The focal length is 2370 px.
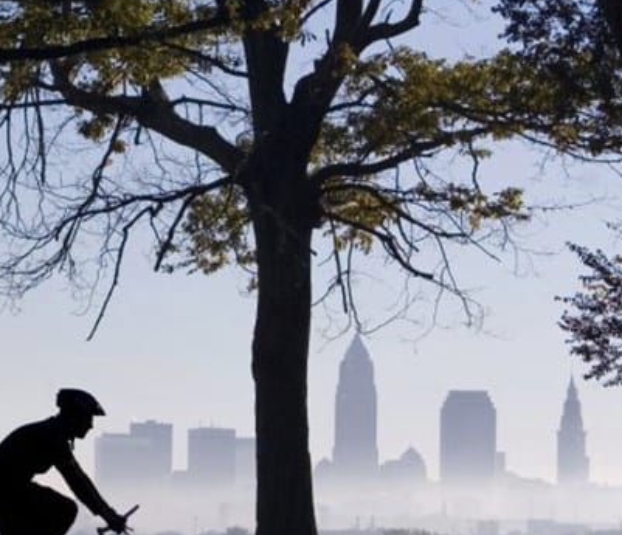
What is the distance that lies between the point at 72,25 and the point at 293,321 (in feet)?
25.3

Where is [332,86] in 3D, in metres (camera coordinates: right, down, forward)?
(0.32, -2.66, 34.69)

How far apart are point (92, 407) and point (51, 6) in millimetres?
13213

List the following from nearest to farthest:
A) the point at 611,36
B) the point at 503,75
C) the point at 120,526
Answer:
the point at 120,526, the point at 611,36, the point at 503,75

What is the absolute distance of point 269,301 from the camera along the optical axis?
34123mm

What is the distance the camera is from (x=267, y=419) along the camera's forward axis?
34.1 m

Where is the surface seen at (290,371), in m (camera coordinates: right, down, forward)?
(-0.29, 1.49, 34.15)

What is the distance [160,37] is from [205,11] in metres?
0.95

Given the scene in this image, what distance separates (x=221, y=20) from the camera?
28053mm

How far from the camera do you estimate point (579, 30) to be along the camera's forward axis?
27.1 meters

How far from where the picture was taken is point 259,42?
34.9 metres

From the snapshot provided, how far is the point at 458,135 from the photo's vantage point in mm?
34675

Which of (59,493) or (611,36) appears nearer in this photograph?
(59,493)

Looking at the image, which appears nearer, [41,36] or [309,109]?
[41,36]

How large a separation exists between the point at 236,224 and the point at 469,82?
4567mm

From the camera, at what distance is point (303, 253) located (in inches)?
1351

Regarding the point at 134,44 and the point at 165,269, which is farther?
the point at 165,269

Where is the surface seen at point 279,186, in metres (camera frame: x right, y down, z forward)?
(-0.45, -1.17, 34.39)

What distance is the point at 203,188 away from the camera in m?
35.1

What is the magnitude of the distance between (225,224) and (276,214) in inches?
130

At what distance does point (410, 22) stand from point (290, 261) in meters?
4.26

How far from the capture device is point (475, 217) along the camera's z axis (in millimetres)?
36490

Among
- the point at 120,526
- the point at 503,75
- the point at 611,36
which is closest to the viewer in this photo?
the point at 120,526
